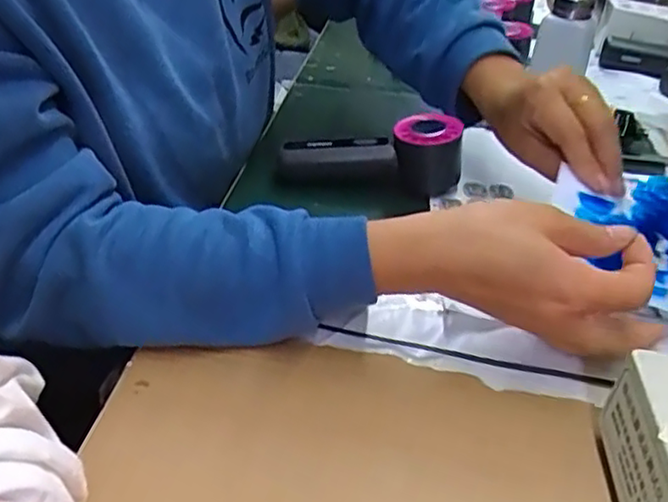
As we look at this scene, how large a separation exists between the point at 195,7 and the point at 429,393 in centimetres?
32.9

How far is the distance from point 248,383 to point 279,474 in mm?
57

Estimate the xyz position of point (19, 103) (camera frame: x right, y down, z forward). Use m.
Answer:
(-0.174, -0.082, 0.370)

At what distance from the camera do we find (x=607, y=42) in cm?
88.5

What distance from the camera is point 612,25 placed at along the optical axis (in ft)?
2.819

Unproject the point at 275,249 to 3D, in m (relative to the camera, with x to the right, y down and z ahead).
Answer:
(-0.032, -0.001, 0.365)

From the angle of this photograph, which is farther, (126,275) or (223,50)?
(223,50)

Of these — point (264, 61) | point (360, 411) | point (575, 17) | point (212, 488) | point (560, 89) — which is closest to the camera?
point (212, 488)

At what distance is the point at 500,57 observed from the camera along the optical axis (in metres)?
0.552

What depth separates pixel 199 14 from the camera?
1.651ft

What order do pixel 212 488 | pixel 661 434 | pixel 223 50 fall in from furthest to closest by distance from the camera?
1. pixel 223 50
2. pixel 212 488
3. pixel 661 434

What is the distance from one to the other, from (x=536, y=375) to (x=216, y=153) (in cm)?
29.4

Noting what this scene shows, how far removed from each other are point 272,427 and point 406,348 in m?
0.098

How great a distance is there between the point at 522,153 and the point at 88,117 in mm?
301

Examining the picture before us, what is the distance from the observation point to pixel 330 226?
0.379 metres

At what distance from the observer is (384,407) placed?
378 mm

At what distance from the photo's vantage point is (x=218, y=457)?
35.0 cm

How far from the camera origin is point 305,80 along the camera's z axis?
0.770 meters

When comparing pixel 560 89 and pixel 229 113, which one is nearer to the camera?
pixel 560 89

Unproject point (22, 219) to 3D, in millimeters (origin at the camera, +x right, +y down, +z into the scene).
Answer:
(-178, -18, 381)

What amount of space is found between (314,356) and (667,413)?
0.624 feet

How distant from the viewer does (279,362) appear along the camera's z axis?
396 millimetres

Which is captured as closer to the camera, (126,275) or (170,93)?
(126,275)
